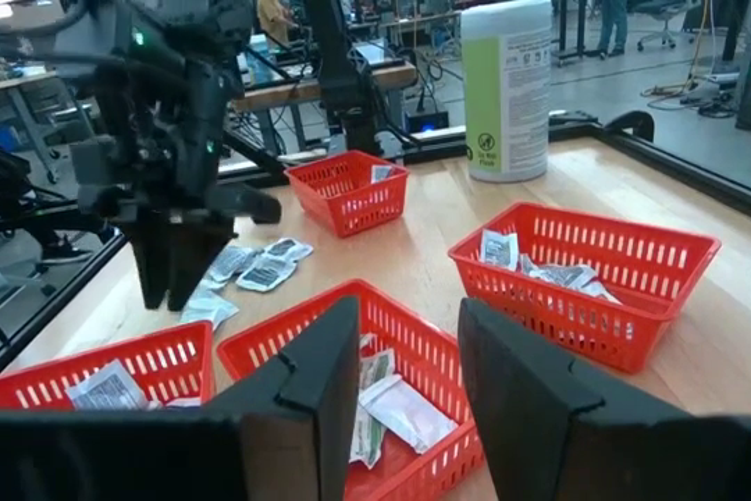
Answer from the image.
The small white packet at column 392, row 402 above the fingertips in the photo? no
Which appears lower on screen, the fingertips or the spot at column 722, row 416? the spot at column 722, row 416
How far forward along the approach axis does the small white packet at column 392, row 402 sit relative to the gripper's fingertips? about 0.134 meters
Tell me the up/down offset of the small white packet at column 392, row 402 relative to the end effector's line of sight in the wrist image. down 0.130 meters
